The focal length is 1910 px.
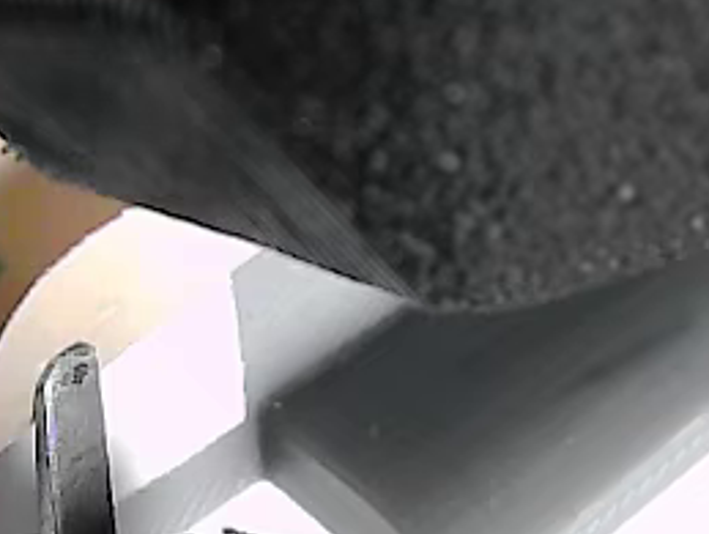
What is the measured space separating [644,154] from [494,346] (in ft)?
0.225

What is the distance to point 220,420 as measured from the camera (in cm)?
13.2

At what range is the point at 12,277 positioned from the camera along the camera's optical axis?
0.109 meters

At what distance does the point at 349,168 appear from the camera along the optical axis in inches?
2.72

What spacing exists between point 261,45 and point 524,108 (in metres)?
0.011

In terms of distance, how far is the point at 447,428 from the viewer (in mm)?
135

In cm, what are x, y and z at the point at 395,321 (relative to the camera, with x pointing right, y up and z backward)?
(0.3, -0.4, -14.1)

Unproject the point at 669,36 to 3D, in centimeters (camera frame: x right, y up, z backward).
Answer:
(1.1, 0.8, -6.5)

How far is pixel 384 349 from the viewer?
13.9 cm

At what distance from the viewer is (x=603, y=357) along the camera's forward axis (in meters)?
0.140

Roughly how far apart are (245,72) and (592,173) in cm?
1.7

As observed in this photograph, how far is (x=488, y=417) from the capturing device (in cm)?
13.6

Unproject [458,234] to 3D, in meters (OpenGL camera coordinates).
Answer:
(0.004, 0.001, -0.076)

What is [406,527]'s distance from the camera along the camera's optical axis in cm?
12.9

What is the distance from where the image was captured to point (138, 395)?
12.3 centimetres
